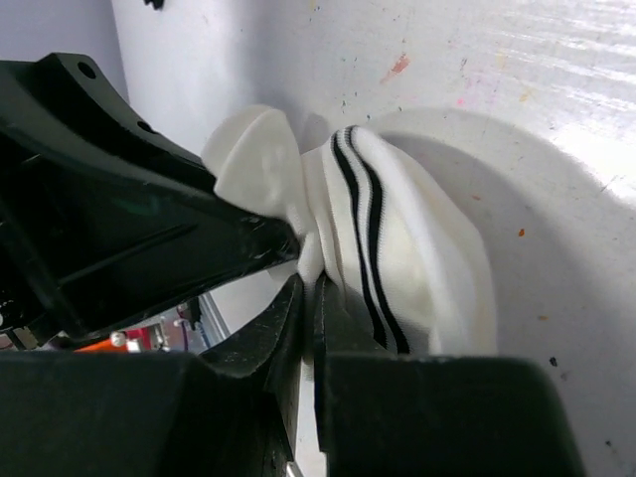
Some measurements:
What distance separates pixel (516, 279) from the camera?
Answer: 8.2 cm.
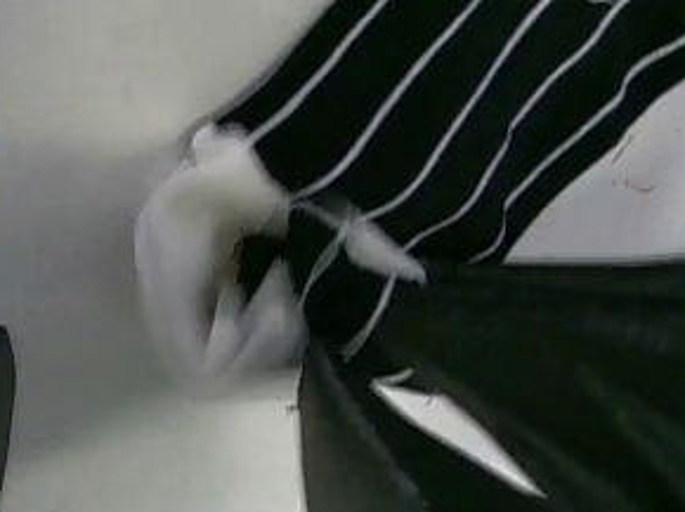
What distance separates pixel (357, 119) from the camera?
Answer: 17.3 cm.
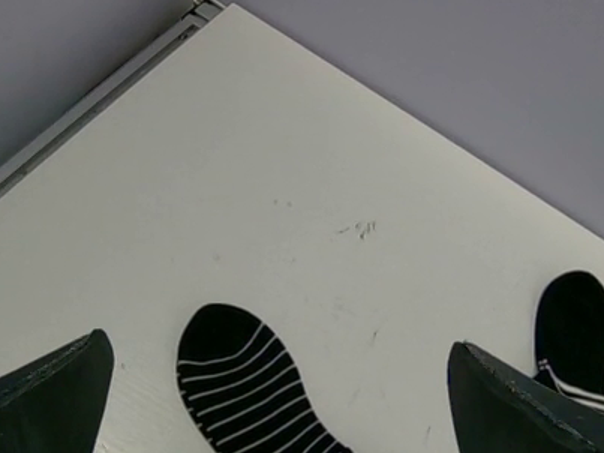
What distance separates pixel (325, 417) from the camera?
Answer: 42.1 cm.
